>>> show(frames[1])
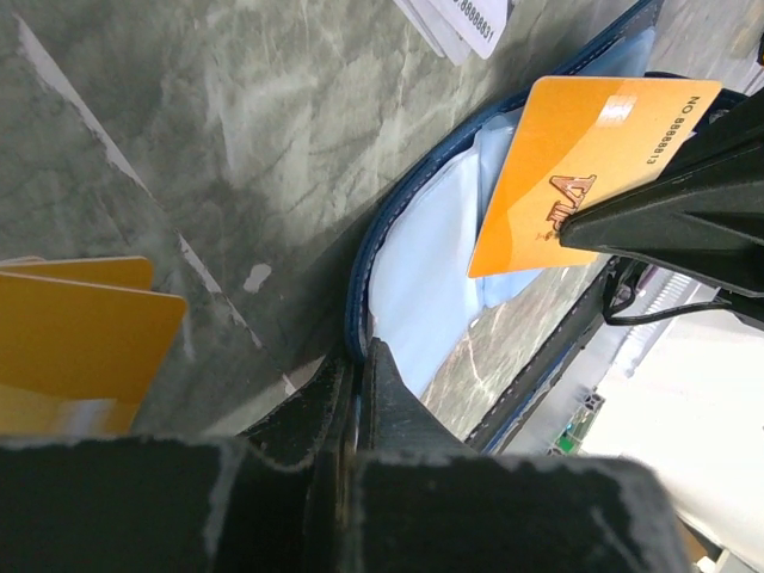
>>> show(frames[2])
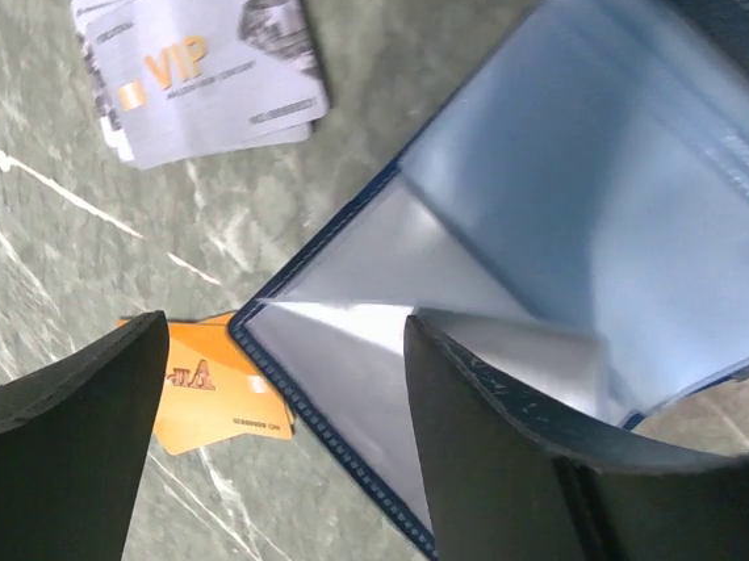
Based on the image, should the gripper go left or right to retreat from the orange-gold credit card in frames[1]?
left
